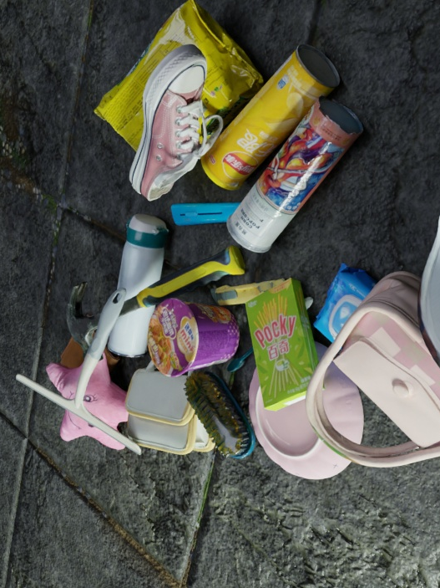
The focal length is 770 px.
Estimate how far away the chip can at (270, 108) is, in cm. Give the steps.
Edge pixels: (326, 56), (208, 177)
Physical size across the line of sight ~ 22.2 cm
Apparent size = sqrt((326 - 208)**2 + (177 - 56)**2) = 169 px
Distance = focal length * physical size / apparent size = 770 * 22.2 / 169 = 101.1 cm
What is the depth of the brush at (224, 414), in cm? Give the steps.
Edge pixels: (194, 371), (245, 457)
Physical size across the line of sight ~ 14.5 cm
Apparent size = sqrt((245 - 194)**2 + (457 - 371)**2) = 100 px
Distance = focal length * physical size / apparent size = 770 * 14.5 / 100 = 111.7 cm
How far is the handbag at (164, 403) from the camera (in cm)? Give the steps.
Edge pixels: (149, 363), (150, 449)
Physical size across the line of sight ~ 13.5 cm
Apparent size = sqrt((150 - 149)**2 + (449 - 363)**2) = 86 px
Distance = focal length * physical size / apparent size = 770 * 13.5 / 86 = 120.9 cm
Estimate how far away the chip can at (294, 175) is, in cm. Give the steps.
Edge pixels: (347, 107), (239, 243)
Physical size across the line of sight ~ 22.3 cm
Apparent size = sqrt((347 - 239)**2 + (243 - 107)**2) = 174 px
Distance = focal length * physical size / apparent size = 770 * 22.3 / 174 = 98.7 cm
